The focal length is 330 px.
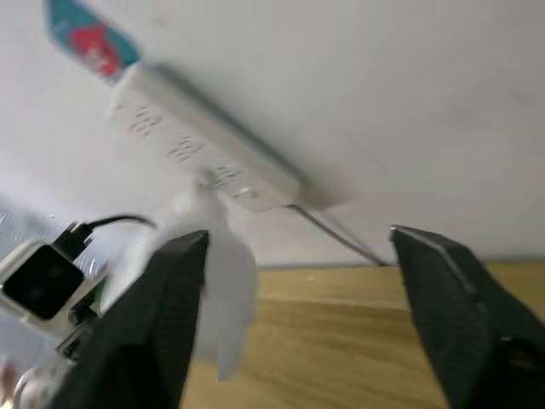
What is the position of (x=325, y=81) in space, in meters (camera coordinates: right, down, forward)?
(0.033, -0.075, 0.205)

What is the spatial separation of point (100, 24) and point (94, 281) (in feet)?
0.612

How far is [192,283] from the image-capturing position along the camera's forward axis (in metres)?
0.084

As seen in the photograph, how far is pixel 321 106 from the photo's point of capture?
0.224m

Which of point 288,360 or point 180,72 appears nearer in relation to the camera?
point 180,72

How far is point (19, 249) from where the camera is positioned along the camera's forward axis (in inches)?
8.76

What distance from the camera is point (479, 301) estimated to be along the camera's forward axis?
0.210ft

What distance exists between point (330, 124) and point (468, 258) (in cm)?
17.4

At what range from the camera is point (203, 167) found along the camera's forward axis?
0.287 metres

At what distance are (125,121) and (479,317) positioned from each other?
0.270m

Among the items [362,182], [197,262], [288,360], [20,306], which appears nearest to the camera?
[197,262]

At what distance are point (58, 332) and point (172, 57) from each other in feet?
0.677

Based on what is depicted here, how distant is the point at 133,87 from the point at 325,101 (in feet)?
0.444

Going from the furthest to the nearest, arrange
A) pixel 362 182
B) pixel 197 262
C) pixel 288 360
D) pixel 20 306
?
pixel 288 360
pixel 362 182
pixel 20 306
pixel 197 262

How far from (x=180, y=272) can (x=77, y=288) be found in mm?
198

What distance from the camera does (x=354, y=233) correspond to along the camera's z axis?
0.353m

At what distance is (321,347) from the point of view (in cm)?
40.2

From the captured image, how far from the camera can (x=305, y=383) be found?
389 mm

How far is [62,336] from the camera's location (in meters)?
0.220

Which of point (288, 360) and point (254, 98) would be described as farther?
point (288, 360)

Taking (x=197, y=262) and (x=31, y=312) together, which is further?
(x=31, y=312)

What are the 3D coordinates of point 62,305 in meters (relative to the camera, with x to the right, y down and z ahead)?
(-0.141, 0.069, 0.221)

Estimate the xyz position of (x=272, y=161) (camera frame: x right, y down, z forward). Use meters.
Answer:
(0.000, -0.035, 0.284)
